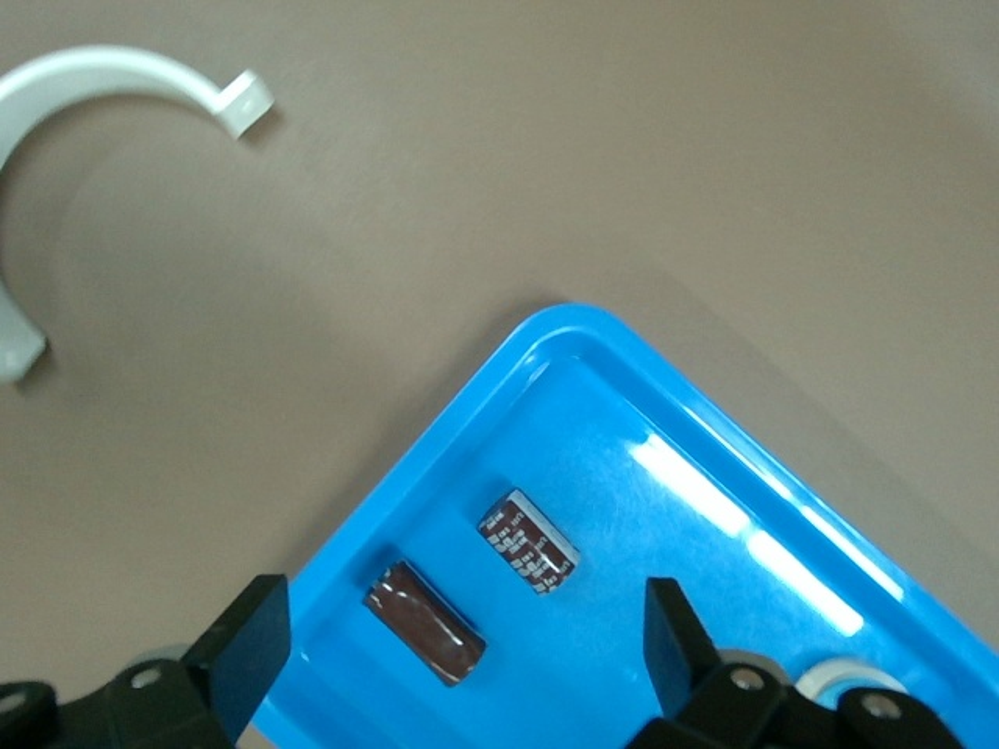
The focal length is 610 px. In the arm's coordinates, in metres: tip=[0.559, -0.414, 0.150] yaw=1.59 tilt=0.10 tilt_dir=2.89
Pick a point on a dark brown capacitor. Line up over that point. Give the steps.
Dark brown capacitor: pixel (400, 599)
Where the gripper would land: (477, 503)
Error right in the picture ≈ -0.037 m
Error up in the picture ≈ -0.039 m
Picture right, in the arm's axes = (cos(yaw), sin(yaw)) = (cos(1.59), sin(1.59)) = (-0.019, 1.000)
Picture up, in the arm's axes = (-sin(yaw), cos(yaw)) = (-1.000, -0.019)
Move = error right × picture right + error up × picture up = -0.037 × (-0.019, 1.000) + (-0.039) × (-1.000, -0.019) = (0.040, -0.036) m
Goal = tip + move = (0.559, -0.414) + (0.040, -0.036) = (0.599, -0.450) m
Length of the move = √(0.040² + (-0.036)²) = 0.054 m
Lined up before moving (within 0.02 m)? 0.054 ≥ 0.02, so no
